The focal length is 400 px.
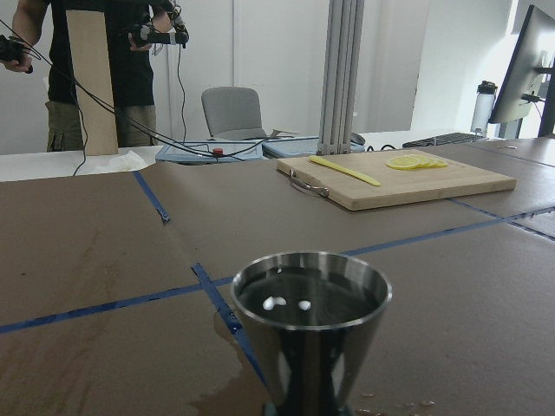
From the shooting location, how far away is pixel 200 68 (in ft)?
8.34

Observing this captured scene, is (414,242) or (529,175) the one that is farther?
(529,175)

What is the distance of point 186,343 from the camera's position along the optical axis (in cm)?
28.2

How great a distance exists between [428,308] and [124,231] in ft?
1.07

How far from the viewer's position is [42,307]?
31.6 cm

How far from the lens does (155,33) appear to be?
1287 mm

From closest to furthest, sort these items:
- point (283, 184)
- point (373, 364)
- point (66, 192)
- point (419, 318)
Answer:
point (373, 364), point (419, 318), point (66, 192), point (283, 184)

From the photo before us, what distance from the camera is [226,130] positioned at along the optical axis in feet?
7.66

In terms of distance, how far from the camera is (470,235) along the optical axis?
18.87 inches

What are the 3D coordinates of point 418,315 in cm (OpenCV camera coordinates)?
(11.2, 8.4, 32.2)

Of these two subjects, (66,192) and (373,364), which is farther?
(66,192)

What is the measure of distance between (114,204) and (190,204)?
99mm

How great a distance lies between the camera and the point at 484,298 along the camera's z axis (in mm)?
351

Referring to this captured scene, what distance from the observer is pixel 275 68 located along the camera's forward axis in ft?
9.13

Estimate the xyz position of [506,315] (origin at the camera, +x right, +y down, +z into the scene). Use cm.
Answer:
(18.6, 8.6, 32.7)

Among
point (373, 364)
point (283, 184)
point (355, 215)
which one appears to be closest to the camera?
point (373, 364)

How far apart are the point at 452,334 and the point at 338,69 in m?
0.59

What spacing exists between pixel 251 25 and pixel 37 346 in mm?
2659

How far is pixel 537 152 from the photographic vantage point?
963 mm

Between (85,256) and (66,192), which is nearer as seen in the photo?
(85,256)

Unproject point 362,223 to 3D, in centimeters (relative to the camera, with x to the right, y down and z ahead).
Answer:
(10.7, 1.6, 50.6)

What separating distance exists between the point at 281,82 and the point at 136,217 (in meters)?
2.52

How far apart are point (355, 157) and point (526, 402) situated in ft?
1.86
